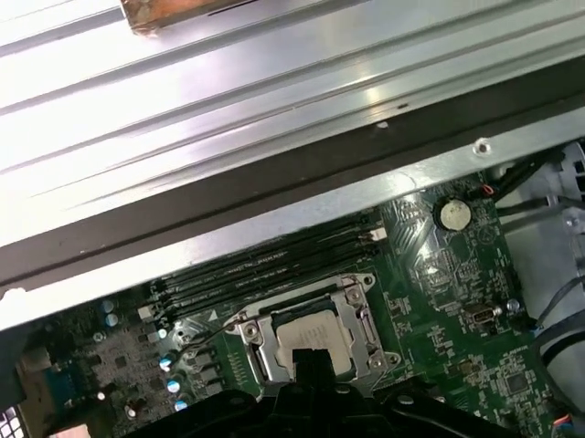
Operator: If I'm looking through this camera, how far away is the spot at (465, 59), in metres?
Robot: Approximately 0.261 m.
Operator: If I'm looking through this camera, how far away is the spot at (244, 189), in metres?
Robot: Approximately 0.083 m.
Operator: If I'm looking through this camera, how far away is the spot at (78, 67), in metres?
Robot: Approximately 0.247 m.
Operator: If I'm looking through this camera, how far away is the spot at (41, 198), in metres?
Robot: Approximately 0.252 m.
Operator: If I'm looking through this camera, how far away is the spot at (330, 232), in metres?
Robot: Approximately 0.231 m.
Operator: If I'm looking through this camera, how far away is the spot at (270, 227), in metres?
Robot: Approximately 0.084 m.
